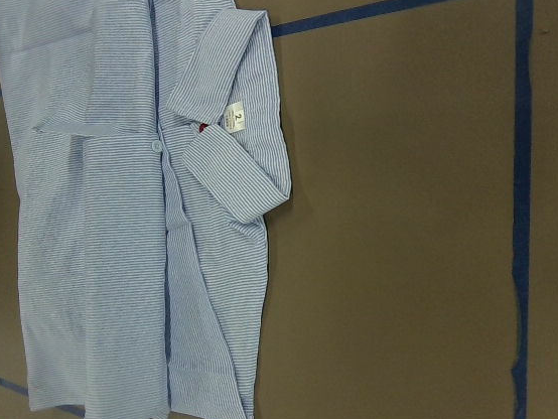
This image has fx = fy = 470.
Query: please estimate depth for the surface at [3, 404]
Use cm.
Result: About 62cm.
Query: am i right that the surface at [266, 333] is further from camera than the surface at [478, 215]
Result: Yep.
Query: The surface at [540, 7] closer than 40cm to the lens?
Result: Yep.
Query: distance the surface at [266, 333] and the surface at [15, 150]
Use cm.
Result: About 41cm.
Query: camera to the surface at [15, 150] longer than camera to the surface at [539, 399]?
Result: Yep.
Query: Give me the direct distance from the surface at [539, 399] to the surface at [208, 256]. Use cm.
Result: About 28cm.
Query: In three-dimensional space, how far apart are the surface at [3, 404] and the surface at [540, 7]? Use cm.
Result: About 74cm.
